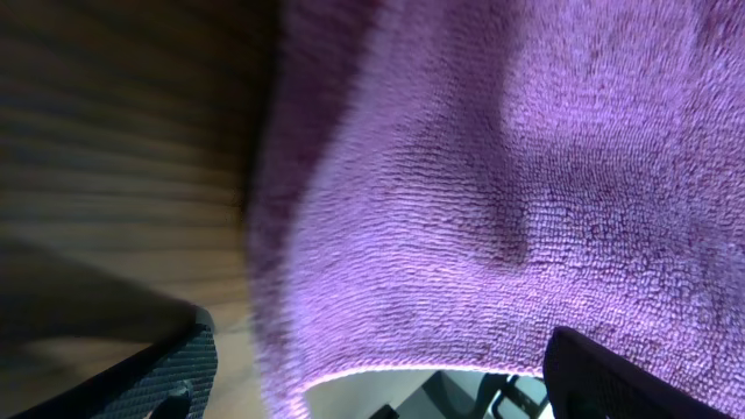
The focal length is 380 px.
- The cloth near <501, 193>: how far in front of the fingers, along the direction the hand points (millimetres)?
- 31mm
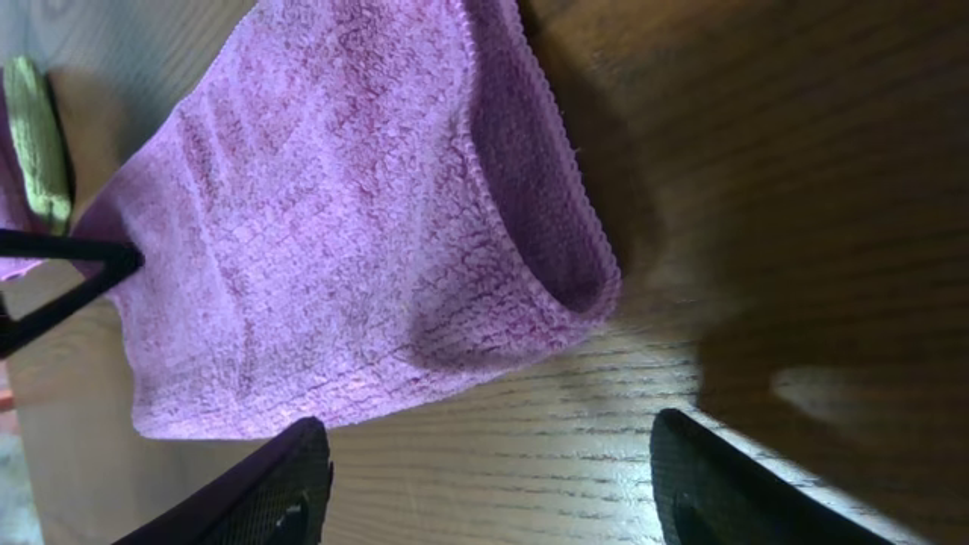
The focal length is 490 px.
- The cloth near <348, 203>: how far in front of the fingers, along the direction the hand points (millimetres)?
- 76mm
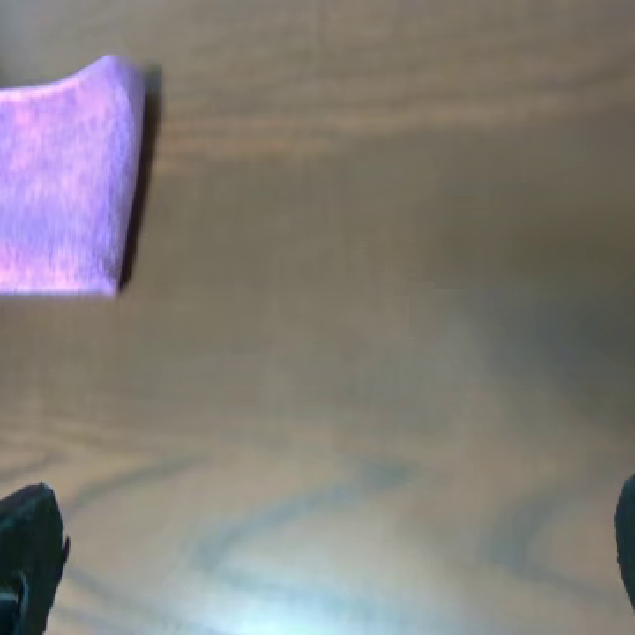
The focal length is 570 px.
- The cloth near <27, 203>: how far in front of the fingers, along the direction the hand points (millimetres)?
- 283mm
